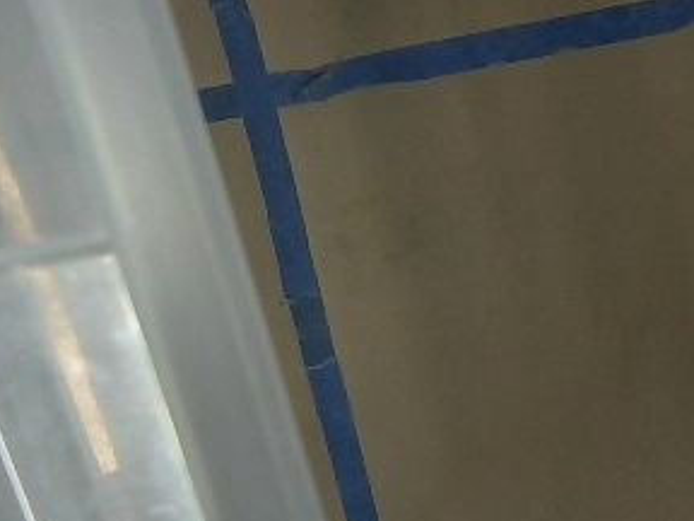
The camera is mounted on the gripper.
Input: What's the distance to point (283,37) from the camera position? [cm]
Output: Roughly 30.5 cm from the viewpoint.
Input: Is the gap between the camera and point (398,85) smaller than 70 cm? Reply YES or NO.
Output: YES
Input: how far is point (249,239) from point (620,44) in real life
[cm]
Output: Close to 11.9 cm.
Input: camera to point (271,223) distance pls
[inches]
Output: That's 12.8 in.
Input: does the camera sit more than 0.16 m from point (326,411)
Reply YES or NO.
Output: YES
